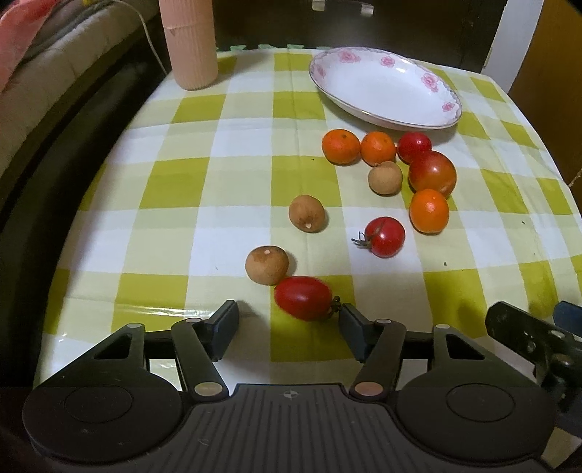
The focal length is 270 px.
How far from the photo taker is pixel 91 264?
6.72 inches

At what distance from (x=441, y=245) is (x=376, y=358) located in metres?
0.154

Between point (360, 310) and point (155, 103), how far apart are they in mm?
316

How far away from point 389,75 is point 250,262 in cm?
31.1

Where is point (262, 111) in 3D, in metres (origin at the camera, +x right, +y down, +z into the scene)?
(-0.029, -0.140, 0.259)

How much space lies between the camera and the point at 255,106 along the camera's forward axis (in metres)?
0.264

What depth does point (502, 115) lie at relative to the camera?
0.937ft

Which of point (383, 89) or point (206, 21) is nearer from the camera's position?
point (206, 21)

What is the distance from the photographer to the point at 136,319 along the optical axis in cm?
15.6

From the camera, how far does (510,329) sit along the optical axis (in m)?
0.088

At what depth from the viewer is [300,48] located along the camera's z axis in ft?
1.109

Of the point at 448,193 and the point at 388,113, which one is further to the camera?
the point at 388,113

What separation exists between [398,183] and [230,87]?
0.228m

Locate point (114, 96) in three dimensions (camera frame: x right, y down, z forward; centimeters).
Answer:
(-20.7, -17.6, 23.5)

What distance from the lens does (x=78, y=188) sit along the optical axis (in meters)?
0.197

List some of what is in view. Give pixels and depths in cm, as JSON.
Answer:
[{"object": "pink ribbed cylinder", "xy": [189, 43], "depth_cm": 22.1}, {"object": "brown longan", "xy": [266, 264], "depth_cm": 15.6}, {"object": "empty white flowered plate", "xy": [382, 87], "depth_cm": 28.3}, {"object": "oblong red tomato", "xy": [303, 298], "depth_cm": 14.9}]

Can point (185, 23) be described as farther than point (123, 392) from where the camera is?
Yes

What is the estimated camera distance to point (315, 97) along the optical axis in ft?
0.902
